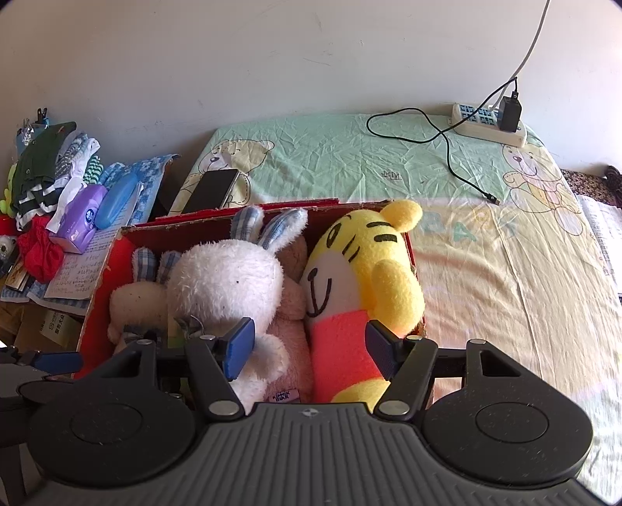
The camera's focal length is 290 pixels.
Query: How much distance separates the camera from the bed sheet at pixel 485,253? (Unit: inches)
Result: 13.6 in
Query: What depth would a depth sensor at the camera report for the point at 400,62? (Unit: inches)
Result: 18.8 in
Query: How far does the big white rabbit at pixel 229,283 lie from the point of view of this shot? (Unit: inches)
Result: 6.2 in
Query: The point at 492,371 vs the black phone at pixel 212,191: is the first one nearer the camera?
Result: Yes
Query: Depth of the pink toy at pixel 287,331 from the viewer? (Unit: inches)
Result: 7.7 in
Query: From where the camera stands, is the small white rabbit at pixel 134,299 or the yellow tiger at pixel 365,272 closer?
Result: The yellow tiger
